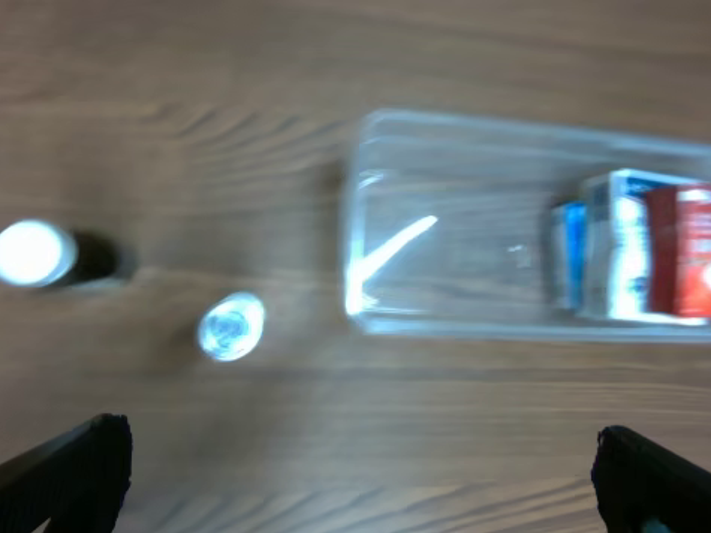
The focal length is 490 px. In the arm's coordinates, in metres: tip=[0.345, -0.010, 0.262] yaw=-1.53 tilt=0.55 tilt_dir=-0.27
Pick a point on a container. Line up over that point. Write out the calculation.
Container: at (460, 180)
Where the gripper would land: (289, 340)
Offset right in the picture ≈ 0.134 m
Offset up in the picture ≈ 0.130 m
Picture right, in the arm's axes = (cos(yaw), sin(yaw)) = (cos(-1.53), sin(-1.53)) = (0.041, -0.999)
Picture up, in the arm's axes = (-sin(yaw), cos(yaw)) = (0.999, 0.041)
Move = offset right * picture right + offset up * picture up = 0.134 * (0.041, -0.999) + 0.130 * (0.999, 0.041) = (0.135, -0.129) m
Goal = tip + move = (0.345, -0.010) + (0.135, -0.129) = (0.480, -0.139) m
Distance to move = sqrt(0.135^2 + (-0.129)^2) = 0.187 m
Lined up before moving (within 0.02 m)? 0.187 >= 0.02, so no
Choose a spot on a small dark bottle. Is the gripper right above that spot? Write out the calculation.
Small dark bottle: at (45, 255)
Where the gripper would land: (289, 340)
Offset right in the picture ≈ -0.122 m
Offset up in the picture ≈ 0.049 m
Picture right, in the arm's axes = (cos(yaw), sin(yaw)) = (cos(-1.53), sin(-1.53)) = (0.041, -0.999)
Picture up, in the arm's axes = (-sin(yaw), cos(yaw)) = (0.999, 0.041)
Move = offset right * picture right + offset up * picture up = -0.122 * (0.041, -0.999) + 0.049 * (0.999, 0.041) = (0.044, 0.124) m
Goal = tip + move = (0.345, -0.010) + (0.044, 0.124) = (0.389, 0.114) m
Distance to move = sqrt(0.044^2 + 0.124^2) = 0.132 m
Lined up (within 0.02 m)? 0.132 >= 0.02, so no
